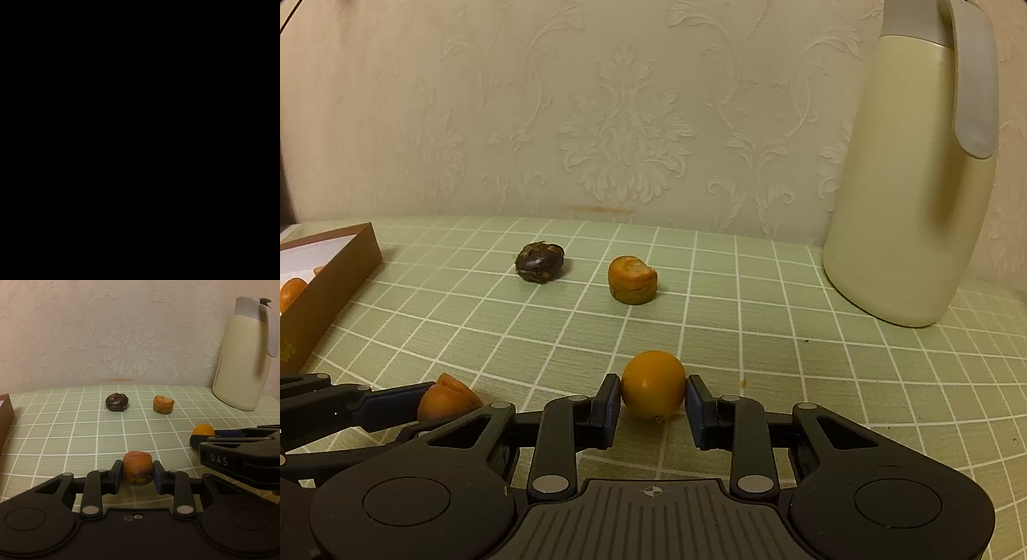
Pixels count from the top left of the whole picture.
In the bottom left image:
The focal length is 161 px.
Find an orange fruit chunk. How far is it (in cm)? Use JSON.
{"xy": [163, 404], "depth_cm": 26.7}
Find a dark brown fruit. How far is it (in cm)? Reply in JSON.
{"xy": [117, 402], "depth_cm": 26.6}
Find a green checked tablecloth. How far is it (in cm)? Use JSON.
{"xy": [77, 435], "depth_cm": 21.6}
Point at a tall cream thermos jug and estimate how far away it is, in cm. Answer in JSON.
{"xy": [245, 355], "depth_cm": 25.9}
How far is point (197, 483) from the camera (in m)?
0.09
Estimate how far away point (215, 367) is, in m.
0.40
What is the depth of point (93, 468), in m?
0.17
